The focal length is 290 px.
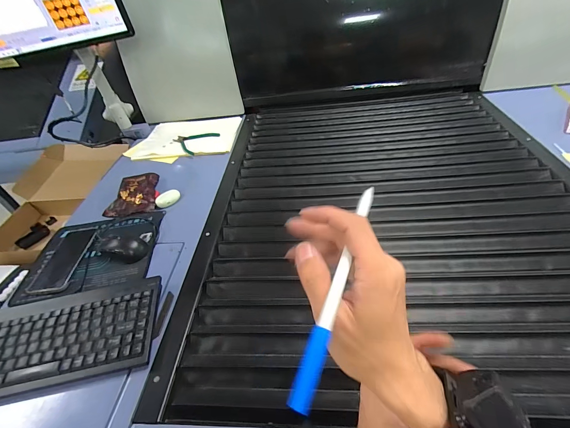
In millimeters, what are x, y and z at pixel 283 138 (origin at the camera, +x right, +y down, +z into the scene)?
(-6, -238, 911)

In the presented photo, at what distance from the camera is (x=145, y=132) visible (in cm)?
101.2

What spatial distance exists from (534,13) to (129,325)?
1.25 metres

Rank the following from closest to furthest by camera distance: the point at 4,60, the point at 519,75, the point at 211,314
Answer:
the point at 211,314 → the point at 4,60 → the point at 519,75

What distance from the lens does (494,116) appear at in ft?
2.70

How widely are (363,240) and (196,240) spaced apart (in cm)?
46.8

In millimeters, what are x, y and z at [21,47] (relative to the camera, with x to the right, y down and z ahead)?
(-711, -448, 775)

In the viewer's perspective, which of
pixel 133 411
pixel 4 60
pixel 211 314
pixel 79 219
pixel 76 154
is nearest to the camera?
pixel 133 411

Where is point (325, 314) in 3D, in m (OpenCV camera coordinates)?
(0.027, 0.067, 0.190)

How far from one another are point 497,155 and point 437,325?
0.49 m

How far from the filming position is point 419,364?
0.724ft

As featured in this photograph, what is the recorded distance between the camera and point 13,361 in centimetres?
42.2

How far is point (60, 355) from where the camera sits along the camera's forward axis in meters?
0.42

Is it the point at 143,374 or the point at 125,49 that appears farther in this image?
the point at 125,49

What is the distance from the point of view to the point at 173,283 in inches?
20.67

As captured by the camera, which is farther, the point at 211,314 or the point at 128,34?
the point at 128,34

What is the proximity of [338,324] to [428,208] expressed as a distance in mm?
486

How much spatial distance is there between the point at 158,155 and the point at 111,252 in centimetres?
39.3

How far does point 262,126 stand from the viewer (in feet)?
3.20

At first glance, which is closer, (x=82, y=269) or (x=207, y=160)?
(x=82, y=269)

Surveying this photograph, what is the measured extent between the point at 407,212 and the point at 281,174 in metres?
0.33

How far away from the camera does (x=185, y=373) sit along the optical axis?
411 millimetres

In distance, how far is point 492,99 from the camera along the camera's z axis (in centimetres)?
88.7
